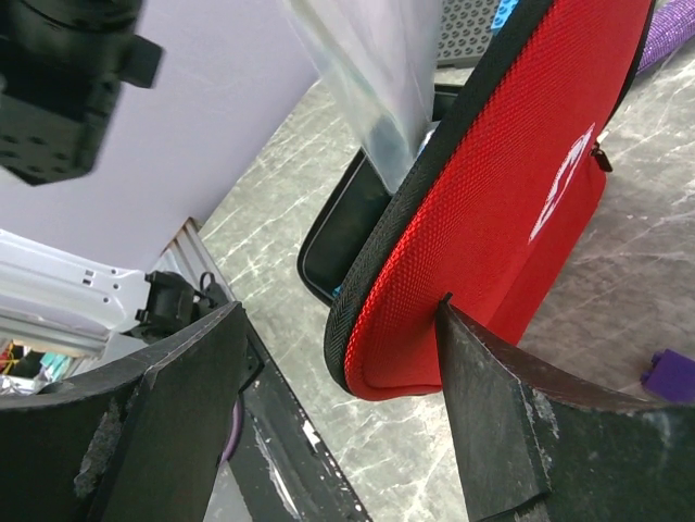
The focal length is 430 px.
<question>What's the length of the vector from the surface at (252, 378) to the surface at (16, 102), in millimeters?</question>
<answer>Roughly 418 millimeters.</answer>
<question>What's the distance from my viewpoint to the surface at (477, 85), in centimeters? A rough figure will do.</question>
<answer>Roughly 12 centimeters.</answer>
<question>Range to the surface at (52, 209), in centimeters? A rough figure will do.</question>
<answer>Roughly 68 centimeters.</answer>
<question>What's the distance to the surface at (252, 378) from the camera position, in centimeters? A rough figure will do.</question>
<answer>Roughly 55 centimeters.</answer>
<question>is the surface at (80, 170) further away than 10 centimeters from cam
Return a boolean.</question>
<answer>True</answer>
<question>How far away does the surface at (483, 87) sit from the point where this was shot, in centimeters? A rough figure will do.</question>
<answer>Roughly 12 centimeters.</answer>
